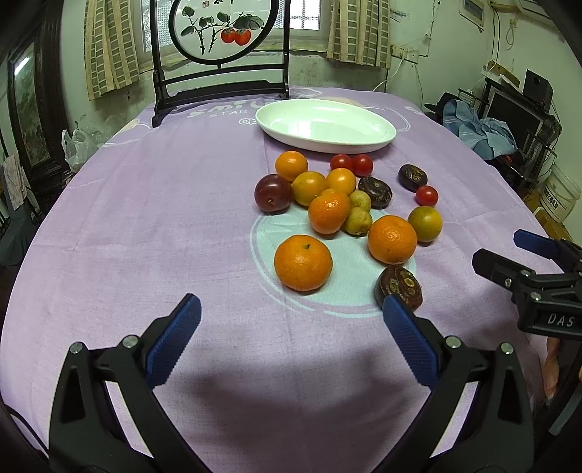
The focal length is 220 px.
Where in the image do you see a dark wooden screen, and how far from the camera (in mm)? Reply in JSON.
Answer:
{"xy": [222, 54], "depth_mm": 407}

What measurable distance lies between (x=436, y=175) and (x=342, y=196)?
223mm

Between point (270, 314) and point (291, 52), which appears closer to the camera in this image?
point (270, 314)

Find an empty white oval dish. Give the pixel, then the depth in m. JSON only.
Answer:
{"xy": [378, 127], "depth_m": 0.390}

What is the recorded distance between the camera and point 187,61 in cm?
80.7

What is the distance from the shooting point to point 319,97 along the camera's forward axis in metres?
0.526

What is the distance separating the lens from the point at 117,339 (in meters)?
0.126

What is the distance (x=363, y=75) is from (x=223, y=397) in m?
1.383

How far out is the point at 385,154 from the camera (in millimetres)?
339

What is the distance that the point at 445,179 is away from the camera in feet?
0.960

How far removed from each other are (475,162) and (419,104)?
1.072 m

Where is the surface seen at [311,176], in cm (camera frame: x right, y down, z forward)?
(2.2, -5.6, 22.5)

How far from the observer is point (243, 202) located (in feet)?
0.795

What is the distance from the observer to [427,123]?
46.5cm

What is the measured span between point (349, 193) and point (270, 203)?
8.5cm

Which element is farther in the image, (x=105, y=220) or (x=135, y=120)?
(x=135, y=120)

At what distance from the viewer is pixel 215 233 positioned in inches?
8.28

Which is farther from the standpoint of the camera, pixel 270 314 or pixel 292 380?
pixel 270 314

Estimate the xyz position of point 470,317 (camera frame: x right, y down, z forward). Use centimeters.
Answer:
(16.6, 7.9, 14.5)
